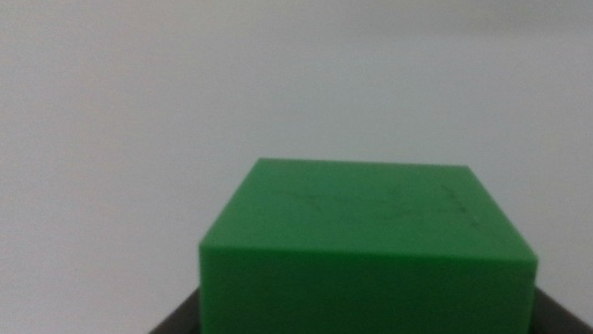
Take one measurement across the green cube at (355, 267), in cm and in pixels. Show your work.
True size ≈ 5.8 cm
Endpoints: (199, 267), (535, 267)
Size in pixels = 535 − 199 = 336 px
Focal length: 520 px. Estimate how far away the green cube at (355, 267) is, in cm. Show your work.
Distance from the camera = focal length × true size ÷ size in pixels = 520 × 5.8 ÷ 336 = 9.0 cm
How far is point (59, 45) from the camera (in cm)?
20.8
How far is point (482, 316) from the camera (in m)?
0.09
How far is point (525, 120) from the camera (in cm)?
20.7
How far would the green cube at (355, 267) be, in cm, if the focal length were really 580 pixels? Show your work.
Distance from the camera = focal length × true size ÷ size in pixels = 580 × 5.8 ÷ 336 = 10.0 cm
